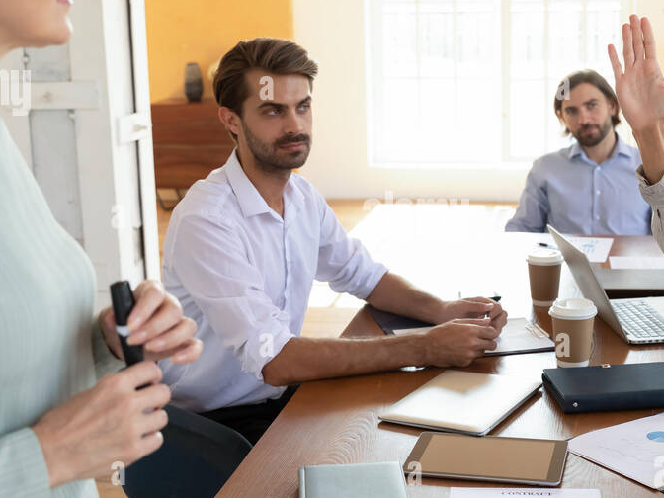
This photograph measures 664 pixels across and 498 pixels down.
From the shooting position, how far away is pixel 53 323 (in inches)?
40.6

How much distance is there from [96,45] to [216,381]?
1714mm

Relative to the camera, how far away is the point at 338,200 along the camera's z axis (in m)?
8.96

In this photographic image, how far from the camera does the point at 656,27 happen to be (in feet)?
26.2

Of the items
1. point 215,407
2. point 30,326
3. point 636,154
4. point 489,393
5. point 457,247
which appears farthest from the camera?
point 636,154

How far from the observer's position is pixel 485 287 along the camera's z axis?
2.73m

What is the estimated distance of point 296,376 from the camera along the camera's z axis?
6.64 feet

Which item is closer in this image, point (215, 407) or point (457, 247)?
point (215, 407)

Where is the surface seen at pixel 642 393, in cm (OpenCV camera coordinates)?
(55, 26, 172)

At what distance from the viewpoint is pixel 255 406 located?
8.04 ft

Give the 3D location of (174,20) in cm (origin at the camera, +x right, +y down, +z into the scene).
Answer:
(-134, -196, 874)

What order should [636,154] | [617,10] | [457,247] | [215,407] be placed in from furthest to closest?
[617,10] → [636,154] → [457,247] → [215,407]

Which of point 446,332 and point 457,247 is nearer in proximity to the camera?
point 446,332

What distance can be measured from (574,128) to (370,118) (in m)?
4.97

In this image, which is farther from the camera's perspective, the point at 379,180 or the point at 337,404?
the point at 379,180

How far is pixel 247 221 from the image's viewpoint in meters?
2.48

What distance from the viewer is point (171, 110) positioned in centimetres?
818

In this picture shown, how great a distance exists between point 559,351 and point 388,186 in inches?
273

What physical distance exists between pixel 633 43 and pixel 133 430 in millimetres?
1341

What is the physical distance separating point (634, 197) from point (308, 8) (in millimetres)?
5284

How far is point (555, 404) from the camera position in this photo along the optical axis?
1785 millimetres

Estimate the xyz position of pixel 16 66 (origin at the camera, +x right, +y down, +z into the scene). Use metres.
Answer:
(-1.11, -0.64, 3.66)

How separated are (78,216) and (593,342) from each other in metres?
2.25
